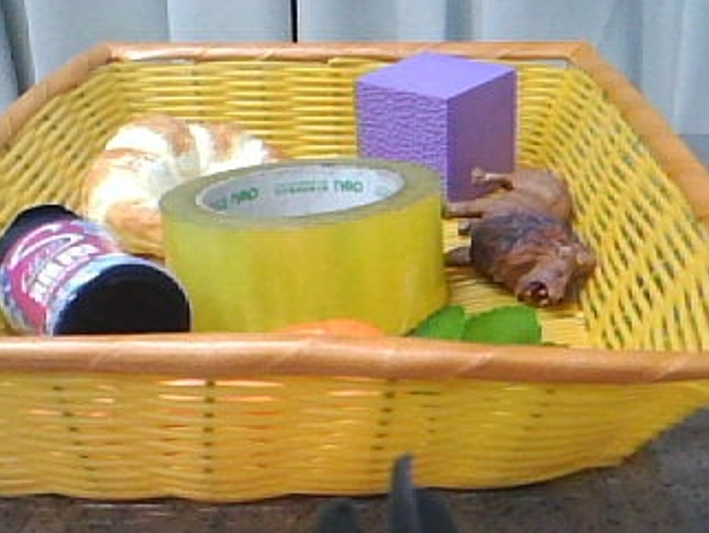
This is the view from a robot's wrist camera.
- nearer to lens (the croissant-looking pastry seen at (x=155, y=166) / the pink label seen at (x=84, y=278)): pink label
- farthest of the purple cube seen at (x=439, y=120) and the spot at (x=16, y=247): purple cube seen at (x=439, y=120)
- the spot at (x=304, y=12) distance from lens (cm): 74.7
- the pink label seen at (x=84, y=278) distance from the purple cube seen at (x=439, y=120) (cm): 22.3
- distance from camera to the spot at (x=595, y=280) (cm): 42.9
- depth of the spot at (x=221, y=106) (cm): 61.5
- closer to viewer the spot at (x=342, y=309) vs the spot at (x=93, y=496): spot at (x=93, y=496)
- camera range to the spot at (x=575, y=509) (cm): 31.1
